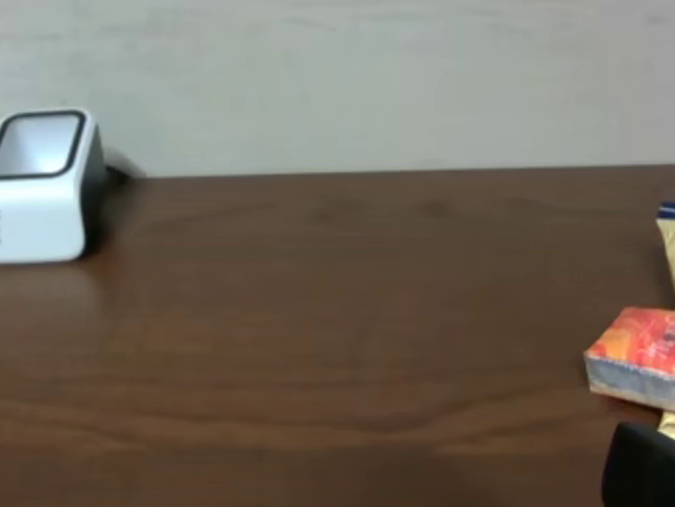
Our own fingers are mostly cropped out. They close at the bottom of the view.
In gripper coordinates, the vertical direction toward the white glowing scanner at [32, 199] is down.
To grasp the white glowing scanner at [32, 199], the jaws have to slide left.
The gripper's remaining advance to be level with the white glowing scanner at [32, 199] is 35.8 centimetres.
